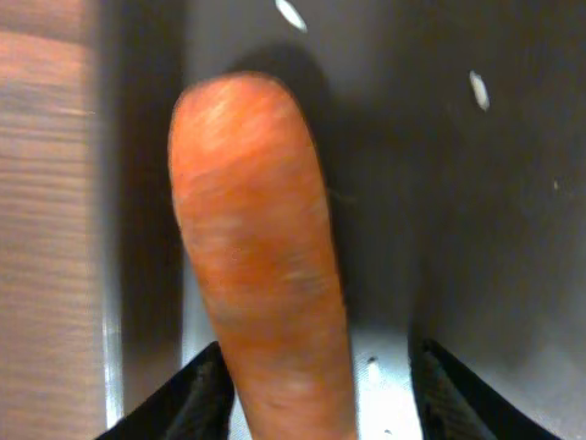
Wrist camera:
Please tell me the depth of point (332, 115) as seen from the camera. Roughly 8.9 cm.
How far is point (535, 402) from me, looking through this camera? Somewhere near 9.3 cm.
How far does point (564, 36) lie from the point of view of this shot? It's about 7.8 cm away.
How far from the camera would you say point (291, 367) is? Looks like 7.6 cm.
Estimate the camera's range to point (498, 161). It's roughly 8.5 cm from the lens.
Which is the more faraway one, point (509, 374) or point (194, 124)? The farther one is point (509, 374).
